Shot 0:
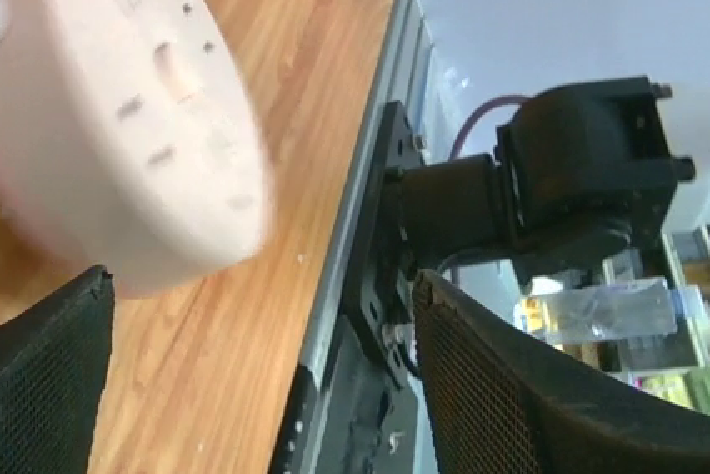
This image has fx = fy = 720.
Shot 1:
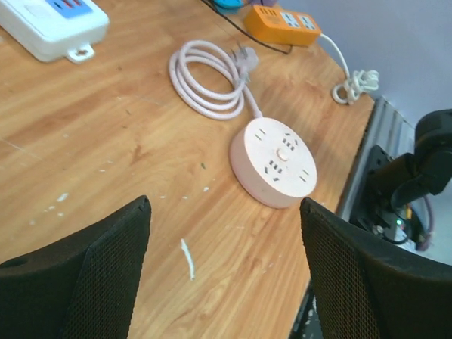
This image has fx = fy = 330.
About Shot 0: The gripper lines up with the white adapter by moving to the left.
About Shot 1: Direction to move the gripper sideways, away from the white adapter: right.
